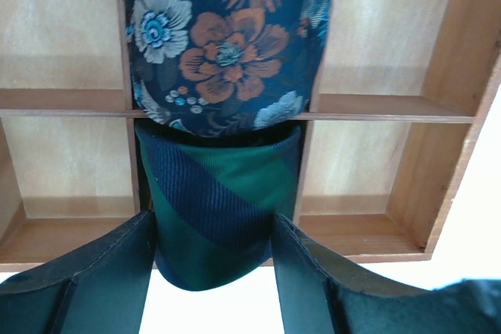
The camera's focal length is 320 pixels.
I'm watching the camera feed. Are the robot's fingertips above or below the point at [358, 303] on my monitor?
above
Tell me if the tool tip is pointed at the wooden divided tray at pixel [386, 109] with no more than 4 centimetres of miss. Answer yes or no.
no
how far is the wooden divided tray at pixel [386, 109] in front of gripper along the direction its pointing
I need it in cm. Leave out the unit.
5.2
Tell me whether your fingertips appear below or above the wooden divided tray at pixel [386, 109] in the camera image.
below
